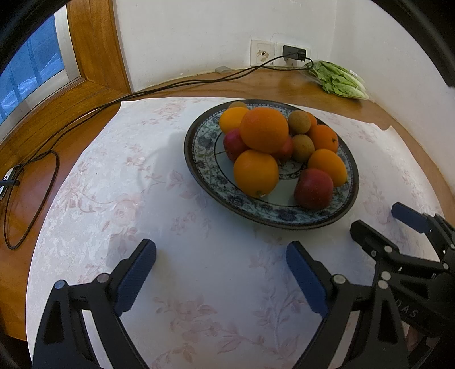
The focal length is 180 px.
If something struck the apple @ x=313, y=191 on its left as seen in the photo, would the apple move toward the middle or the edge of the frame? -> The edge
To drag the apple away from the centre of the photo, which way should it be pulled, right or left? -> Right
